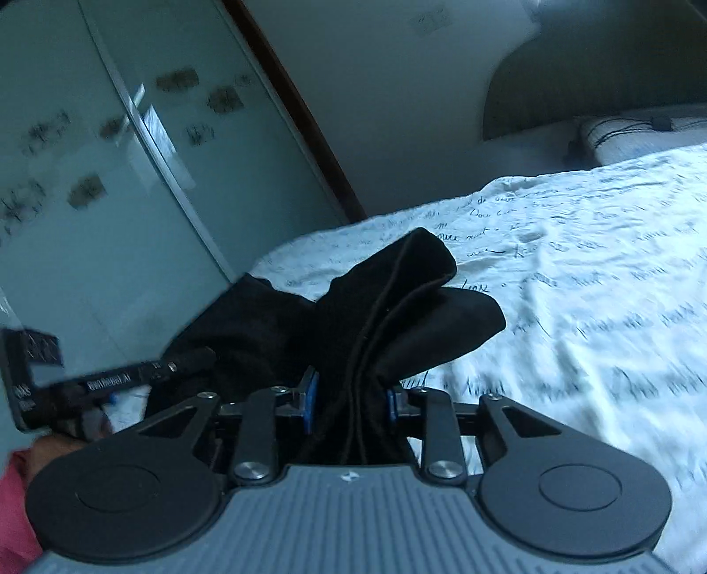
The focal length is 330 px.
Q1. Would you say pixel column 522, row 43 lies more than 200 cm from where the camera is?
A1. No

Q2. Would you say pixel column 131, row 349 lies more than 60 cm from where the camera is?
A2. Yes

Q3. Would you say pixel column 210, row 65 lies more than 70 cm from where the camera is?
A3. Yes

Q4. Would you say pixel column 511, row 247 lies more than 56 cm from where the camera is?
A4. No

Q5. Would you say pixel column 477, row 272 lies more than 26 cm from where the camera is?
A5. Yes

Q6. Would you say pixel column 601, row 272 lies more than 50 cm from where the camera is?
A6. No

